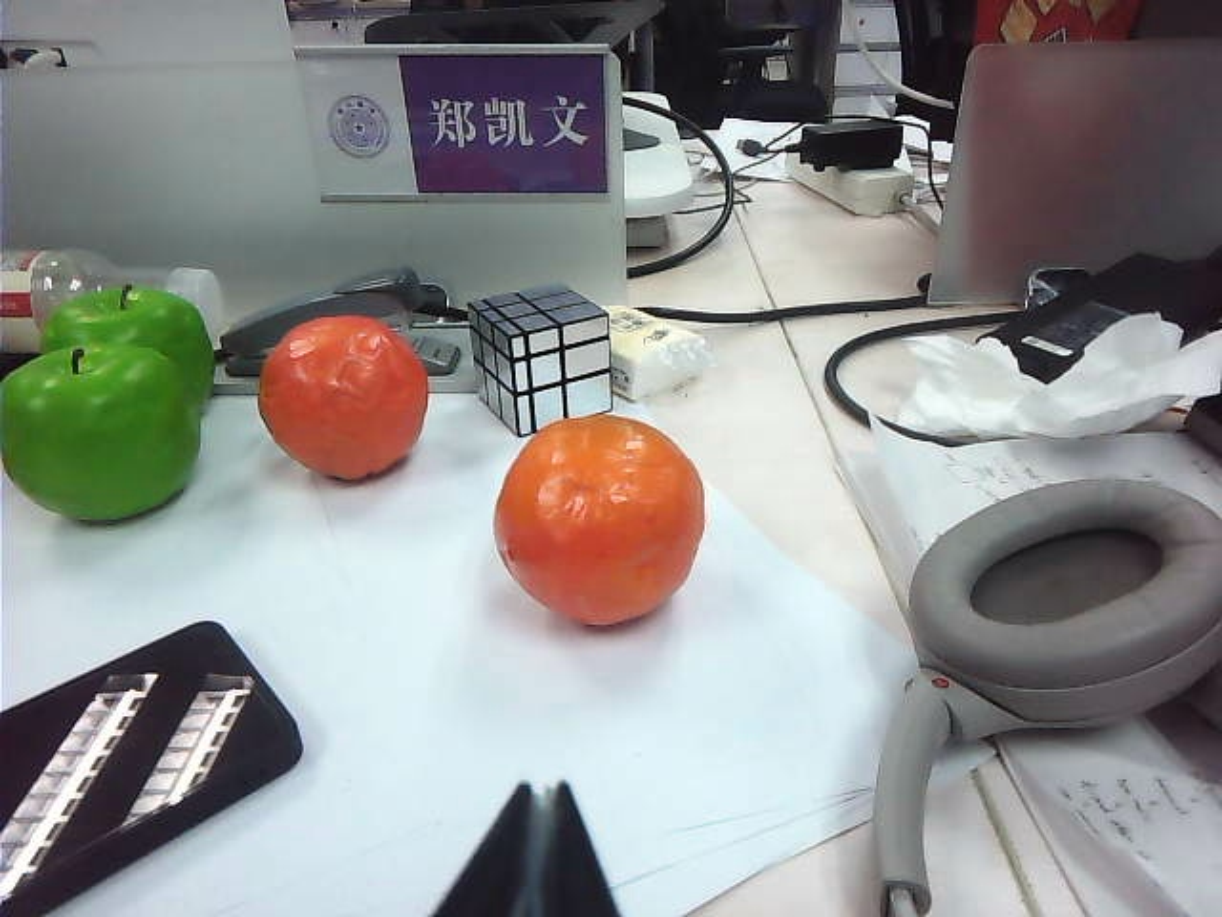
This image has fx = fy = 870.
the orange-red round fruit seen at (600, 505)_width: 2.8 in
